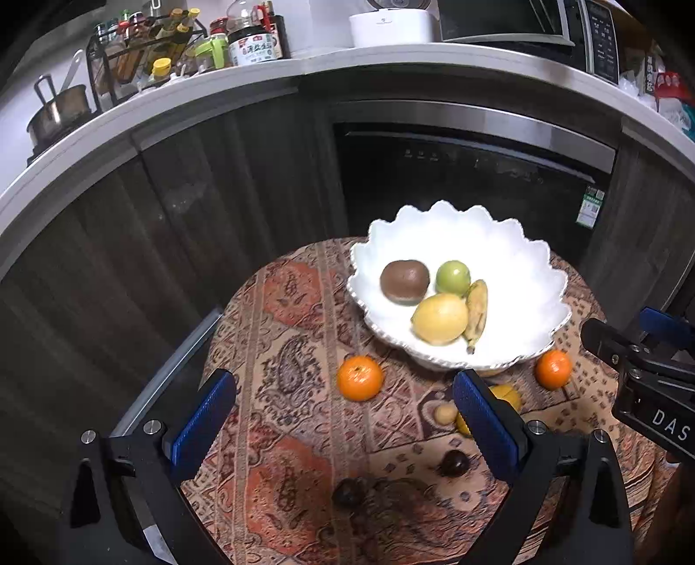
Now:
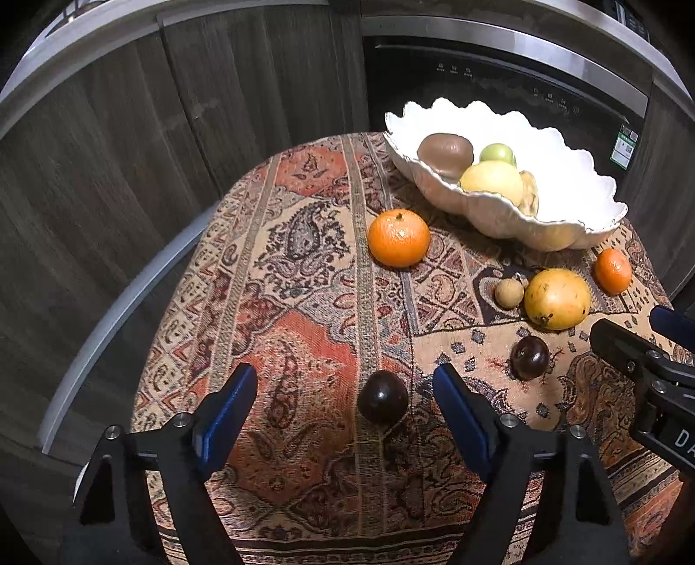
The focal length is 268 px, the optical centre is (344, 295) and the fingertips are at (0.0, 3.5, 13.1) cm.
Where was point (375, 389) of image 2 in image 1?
[342, 491]
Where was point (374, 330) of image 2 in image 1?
[343, 449]
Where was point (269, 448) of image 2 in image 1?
[280, 523]
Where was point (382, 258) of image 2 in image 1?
[347, 395]
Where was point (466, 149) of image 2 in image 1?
[422, 276]
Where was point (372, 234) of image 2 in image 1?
[339, 380]
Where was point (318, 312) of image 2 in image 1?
[304, 436]
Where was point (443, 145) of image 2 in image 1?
[402, 275]
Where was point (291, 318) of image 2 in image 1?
[286, 441]
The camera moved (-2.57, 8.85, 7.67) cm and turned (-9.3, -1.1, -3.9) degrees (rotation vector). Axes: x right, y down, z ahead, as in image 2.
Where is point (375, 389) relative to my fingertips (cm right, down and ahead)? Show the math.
Match in image 1: (342, 491)
Lens distortion: too large to triangulate
Depth ≈ 13.4 cm
Right of the camera ≈ 1.6 cm
Down from the camera ≈ 5.0 cm
From the fingertips = (right, down, depth) − fingertips = (1.6, 5.0, 13.4) − (0.0, 3.5, 13.1) = (1.6, 1.5, 0.3) cm
Between the fingers? maybe
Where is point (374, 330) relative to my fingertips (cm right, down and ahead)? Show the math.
Match in image 1: (343, 449)
Lens distortion: too large to triangulate
Depth ≈ 17.8 cm
Right of the camera = (x − centre x) × depth ÷ focal length = (374 − 344) × 17.8 ÷ 268 = 2.0 cm
Down from the camera = (y − centre y) × depth ÷ focal length = (330 − 295) × 17.8 ÷ 268 = 2.3 cm
From the fingertips = (right, down, depth) − fingertips = (2.0, 2.3, 17.8) − (0.0, 3.5, 13.1) = (2.0, -1.2, 4.7) cm
Between the fingers? no
